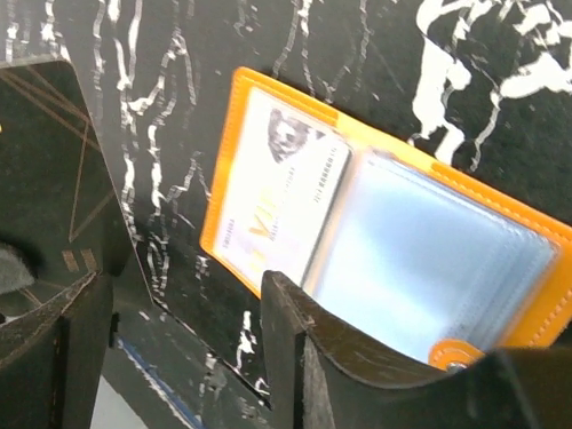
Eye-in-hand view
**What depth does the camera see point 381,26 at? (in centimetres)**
18.7cm.

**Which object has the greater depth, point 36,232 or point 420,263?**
Point 420,263.

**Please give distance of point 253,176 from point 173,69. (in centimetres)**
9.0cm.

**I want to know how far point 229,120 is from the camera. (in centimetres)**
23.9cm.

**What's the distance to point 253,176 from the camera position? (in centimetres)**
23.3cm.

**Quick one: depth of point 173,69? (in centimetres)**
27.4cm.

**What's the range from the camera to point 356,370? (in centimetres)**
7.4cm.

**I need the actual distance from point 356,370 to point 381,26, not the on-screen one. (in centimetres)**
14.7cm.

